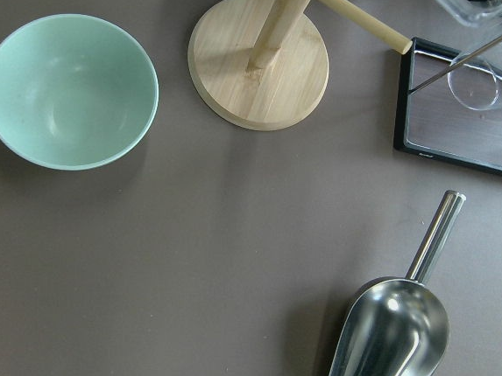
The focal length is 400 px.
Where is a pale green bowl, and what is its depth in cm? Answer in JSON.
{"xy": [70, 93], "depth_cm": 37.3}
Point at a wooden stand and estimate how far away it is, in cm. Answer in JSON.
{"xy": [258, 56], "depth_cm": 39.5}
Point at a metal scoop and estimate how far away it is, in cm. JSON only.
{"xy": [395, 333], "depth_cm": 37.4}
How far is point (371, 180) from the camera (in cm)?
42.8
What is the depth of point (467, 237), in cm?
43.7
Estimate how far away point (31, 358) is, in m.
0.332
